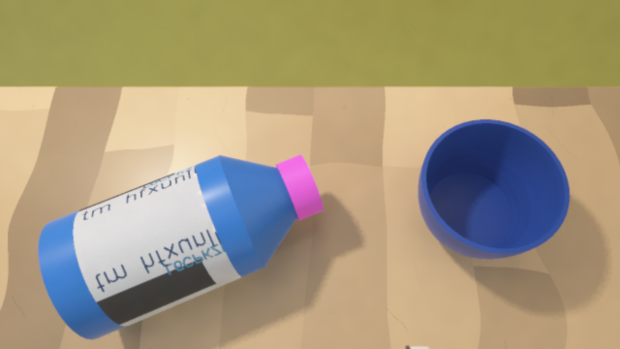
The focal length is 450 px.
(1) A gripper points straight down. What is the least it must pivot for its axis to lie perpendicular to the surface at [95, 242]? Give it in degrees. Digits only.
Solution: 1
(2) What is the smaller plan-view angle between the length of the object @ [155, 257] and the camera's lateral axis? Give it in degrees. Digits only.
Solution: 23
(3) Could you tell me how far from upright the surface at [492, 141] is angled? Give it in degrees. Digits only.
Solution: 8
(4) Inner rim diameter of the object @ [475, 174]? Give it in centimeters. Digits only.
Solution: 6.0
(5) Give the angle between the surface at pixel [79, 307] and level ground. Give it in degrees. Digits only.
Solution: 45
